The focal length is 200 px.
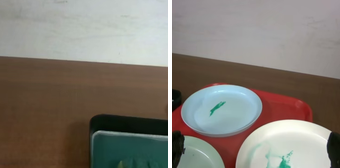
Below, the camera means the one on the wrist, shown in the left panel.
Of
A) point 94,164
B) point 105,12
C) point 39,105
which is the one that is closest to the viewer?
point 94,164

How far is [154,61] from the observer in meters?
0.635

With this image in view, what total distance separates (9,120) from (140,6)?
0.448 m

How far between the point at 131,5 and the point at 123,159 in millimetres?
422

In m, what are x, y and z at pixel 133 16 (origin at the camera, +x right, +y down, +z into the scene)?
(0.141, -0.192, 0.567)

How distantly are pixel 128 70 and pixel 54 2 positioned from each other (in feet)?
0.928

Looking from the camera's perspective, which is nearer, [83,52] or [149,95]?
[149,95]

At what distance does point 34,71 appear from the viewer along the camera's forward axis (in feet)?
1.775

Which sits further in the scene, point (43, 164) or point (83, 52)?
point (83, 52)

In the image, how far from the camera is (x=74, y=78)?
1.732ft

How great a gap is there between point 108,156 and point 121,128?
0.058 m

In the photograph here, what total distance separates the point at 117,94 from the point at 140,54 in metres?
0.210

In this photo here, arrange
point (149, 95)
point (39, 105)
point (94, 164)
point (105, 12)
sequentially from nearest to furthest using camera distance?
1. point (94, 164)
2. point (39, 105)
3. point (149, 95)
4. point (105, 12)

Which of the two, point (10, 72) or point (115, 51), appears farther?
point (115, 51)

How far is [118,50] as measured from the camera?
0.615 metres

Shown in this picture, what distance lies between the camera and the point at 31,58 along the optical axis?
0.613m

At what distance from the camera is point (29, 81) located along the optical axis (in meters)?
0.493

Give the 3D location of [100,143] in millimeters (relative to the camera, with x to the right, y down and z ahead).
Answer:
(27, 96, 325)

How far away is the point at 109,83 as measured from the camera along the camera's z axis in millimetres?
519

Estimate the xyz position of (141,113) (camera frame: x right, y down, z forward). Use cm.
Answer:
(11.9, 6.2, 41.4)

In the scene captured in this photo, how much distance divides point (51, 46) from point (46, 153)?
1.217ft

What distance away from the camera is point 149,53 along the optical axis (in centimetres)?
62.2

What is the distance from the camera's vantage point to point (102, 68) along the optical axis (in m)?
0.596
